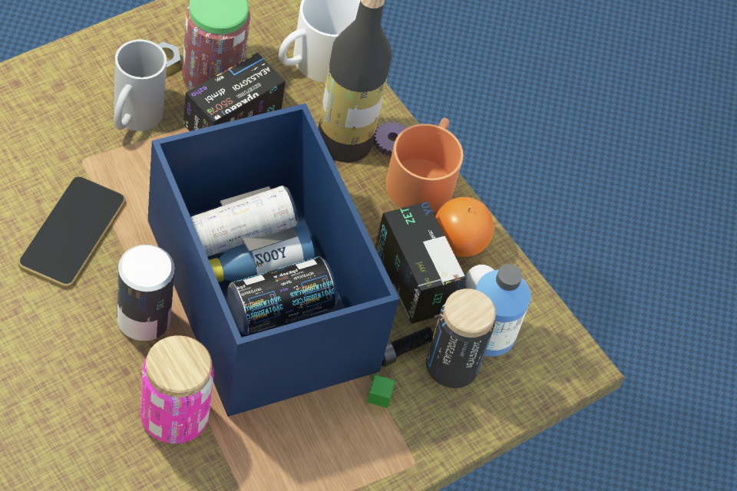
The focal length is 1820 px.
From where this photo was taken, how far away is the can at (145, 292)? 214 centimeters
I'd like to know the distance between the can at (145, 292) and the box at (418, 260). 35 centimeters
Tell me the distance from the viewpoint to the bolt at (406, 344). 225 centimeters
